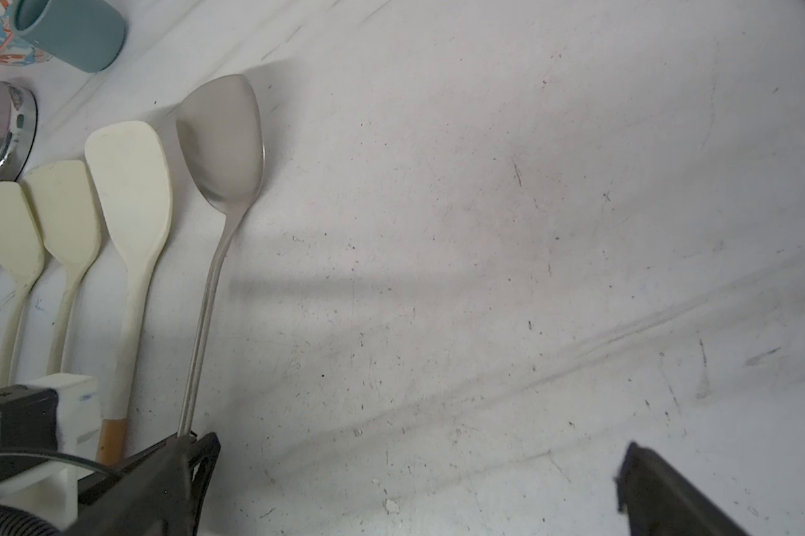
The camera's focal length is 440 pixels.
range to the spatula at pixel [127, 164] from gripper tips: 372 millimeters.
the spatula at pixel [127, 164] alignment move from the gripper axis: 237 millimeters left, then 35 millimeters down.
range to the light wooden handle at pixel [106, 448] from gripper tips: 352 millimeters.
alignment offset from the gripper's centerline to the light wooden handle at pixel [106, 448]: 233 millimeters left, then 207 millimeters down.
